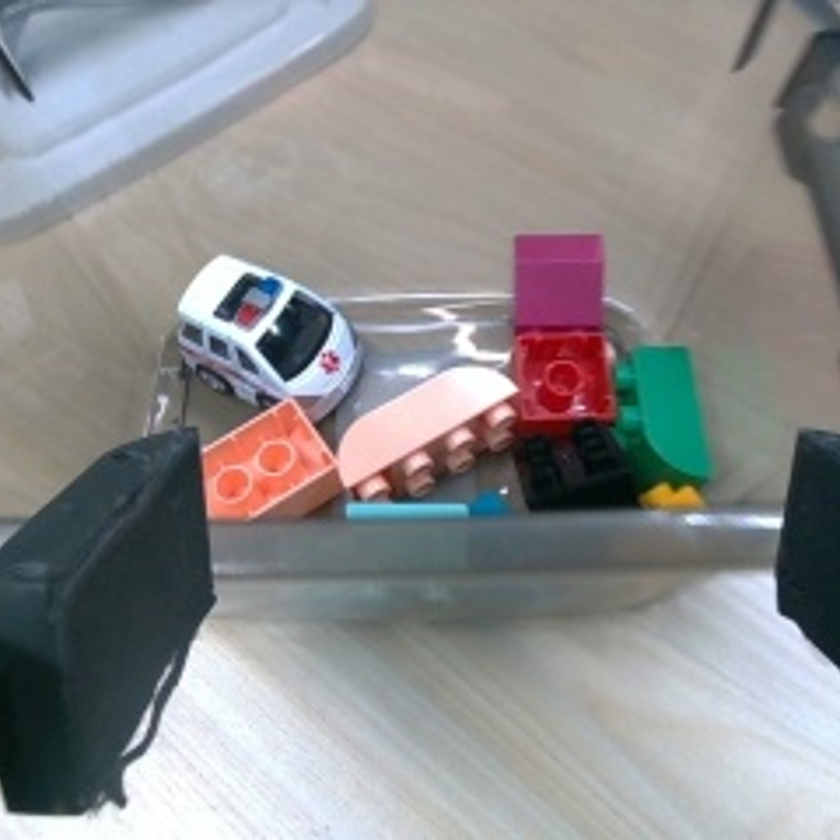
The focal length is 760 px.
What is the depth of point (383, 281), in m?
0.31
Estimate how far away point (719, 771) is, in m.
0.23
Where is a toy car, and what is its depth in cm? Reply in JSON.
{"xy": [267, 330], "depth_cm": 25.9}
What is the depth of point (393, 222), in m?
0.30
